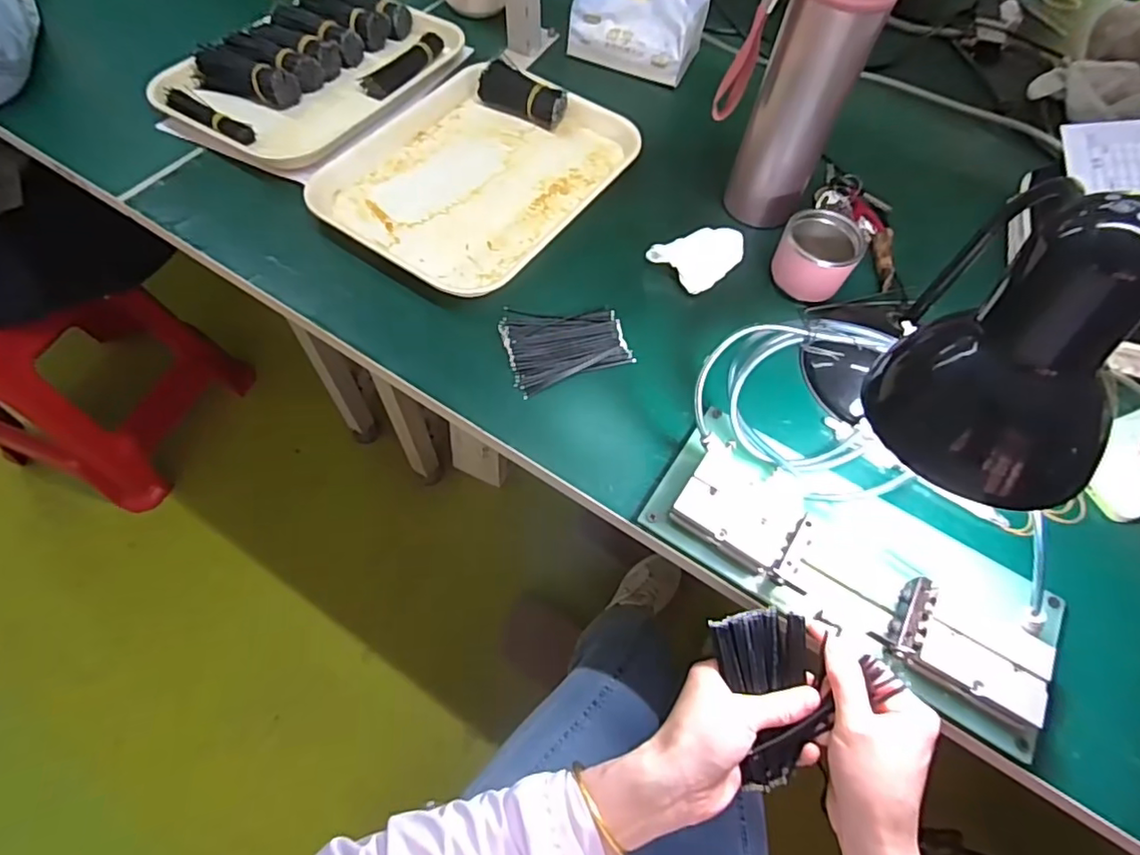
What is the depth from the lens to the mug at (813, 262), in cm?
52.9
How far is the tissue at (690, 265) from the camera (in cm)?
55.7
